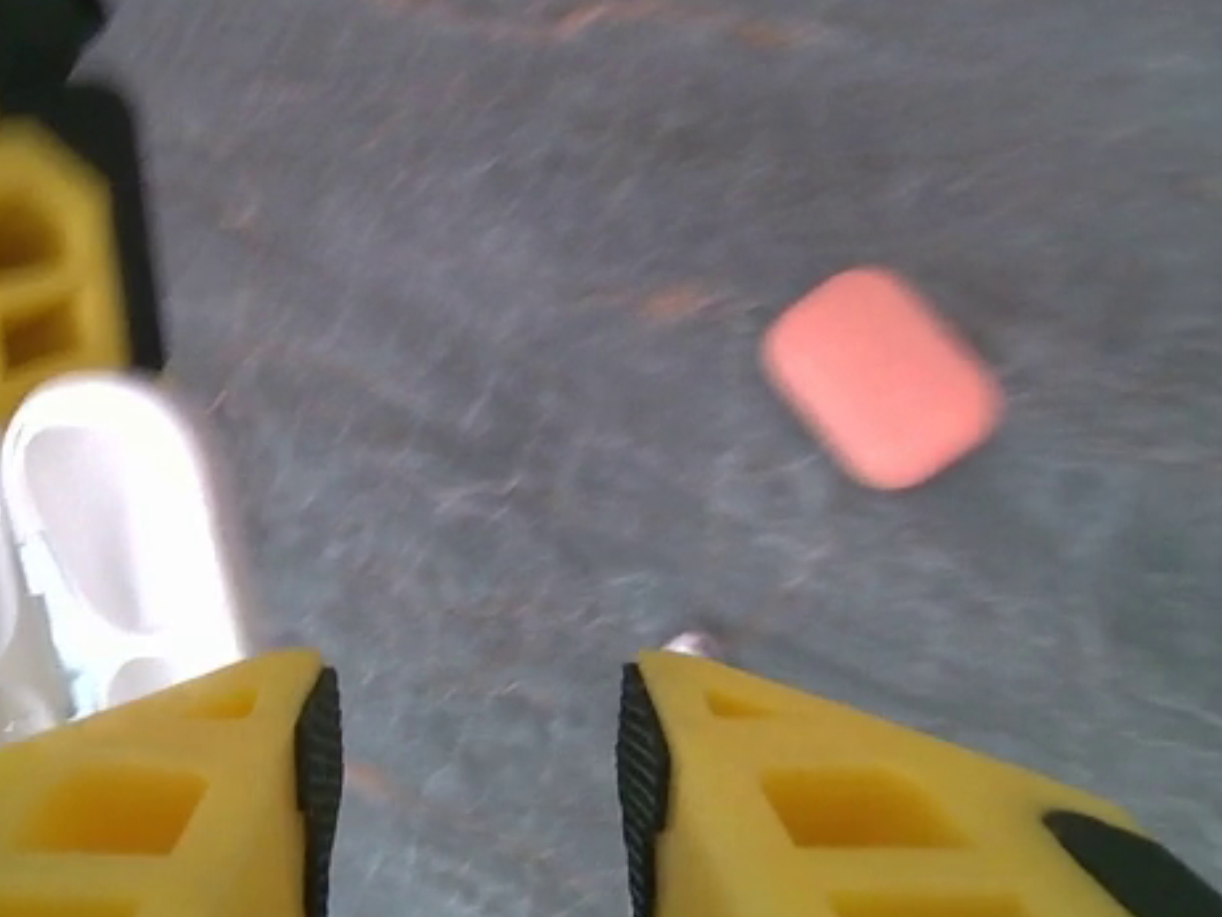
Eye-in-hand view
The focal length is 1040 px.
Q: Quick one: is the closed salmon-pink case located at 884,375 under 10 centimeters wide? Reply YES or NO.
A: YES
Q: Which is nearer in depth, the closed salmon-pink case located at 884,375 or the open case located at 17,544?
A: open case
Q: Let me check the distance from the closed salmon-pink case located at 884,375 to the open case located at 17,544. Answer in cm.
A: 23.4
